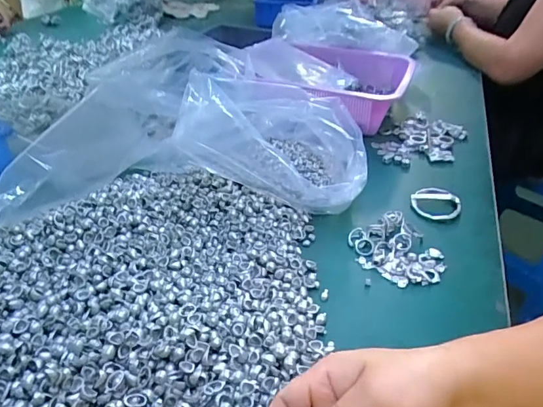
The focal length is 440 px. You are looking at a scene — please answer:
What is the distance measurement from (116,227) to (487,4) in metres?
0.821

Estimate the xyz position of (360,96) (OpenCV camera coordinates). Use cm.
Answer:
(12.6, -15.2, 61.9)

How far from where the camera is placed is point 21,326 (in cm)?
35.1

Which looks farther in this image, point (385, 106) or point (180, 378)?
point (385, 106)

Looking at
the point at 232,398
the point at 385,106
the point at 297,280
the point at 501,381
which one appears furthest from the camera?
the point at 385,106

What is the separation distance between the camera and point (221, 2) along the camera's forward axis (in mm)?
1191

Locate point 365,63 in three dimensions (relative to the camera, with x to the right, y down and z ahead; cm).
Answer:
(15.5, -23.0, 72.0)

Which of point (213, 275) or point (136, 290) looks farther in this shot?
point (213, 275)

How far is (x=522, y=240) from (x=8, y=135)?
4.244 ft

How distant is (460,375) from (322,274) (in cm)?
19.7

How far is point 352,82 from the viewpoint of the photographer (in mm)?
732

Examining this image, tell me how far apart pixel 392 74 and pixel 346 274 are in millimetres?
432

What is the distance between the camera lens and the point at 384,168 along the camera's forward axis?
1.991 feet

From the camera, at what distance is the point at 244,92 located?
530 mm

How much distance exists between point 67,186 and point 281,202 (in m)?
0.242

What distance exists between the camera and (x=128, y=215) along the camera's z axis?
0.458m

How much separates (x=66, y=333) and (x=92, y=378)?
0.058m

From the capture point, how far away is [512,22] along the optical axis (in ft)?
2.683

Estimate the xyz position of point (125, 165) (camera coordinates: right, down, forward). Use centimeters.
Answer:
(-21.0, -5.5, 62.9)

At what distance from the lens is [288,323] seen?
393mm

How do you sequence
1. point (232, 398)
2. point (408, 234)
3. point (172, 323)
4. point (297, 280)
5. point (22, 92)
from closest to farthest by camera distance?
point (232, 398)
point (172, 323)
point (297, 280)
point (408, 234)
point (22, 92)

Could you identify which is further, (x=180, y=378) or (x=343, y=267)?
(x=343, y=267)

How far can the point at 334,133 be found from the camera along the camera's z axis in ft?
1.862
